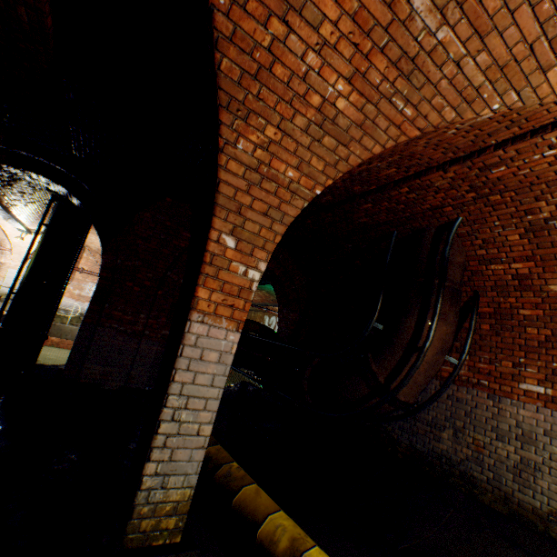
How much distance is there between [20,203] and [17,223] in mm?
3564

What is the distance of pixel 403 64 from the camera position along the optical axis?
7.14 feet

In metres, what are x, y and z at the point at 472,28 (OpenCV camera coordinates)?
(1.36, -1.76, 2.02)

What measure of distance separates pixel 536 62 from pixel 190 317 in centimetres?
329

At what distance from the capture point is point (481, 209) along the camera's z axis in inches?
163

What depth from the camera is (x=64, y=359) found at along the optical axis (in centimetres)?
1601

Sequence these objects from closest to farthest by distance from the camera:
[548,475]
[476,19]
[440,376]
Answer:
1. [476,19]
2. [548,475]
3. [440,376]

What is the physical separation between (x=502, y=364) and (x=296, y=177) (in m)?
4.60

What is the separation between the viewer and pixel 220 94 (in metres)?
2.05

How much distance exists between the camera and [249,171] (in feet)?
7.69

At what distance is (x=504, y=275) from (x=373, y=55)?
4050 mm

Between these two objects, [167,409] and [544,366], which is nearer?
[167,409]

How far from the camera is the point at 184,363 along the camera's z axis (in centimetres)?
223

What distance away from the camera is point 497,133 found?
2915mm

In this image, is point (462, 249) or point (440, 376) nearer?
point (462, 249)

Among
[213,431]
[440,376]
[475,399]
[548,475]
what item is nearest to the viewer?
[548,475]

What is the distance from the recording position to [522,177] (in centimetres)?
331

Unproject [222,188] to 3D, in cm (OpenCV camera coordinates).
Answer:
(-44, -71, 230)

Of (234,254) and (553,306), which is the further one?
(553,306)

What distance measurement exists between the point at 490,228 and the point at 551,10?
2932 millimetres

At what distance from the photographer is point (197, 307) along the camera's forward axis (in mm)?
2284

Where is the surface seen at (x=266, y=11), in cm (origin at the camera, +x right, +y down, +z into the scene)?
(-8, -173, 186)

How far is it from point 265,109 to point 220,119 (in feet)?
1.17
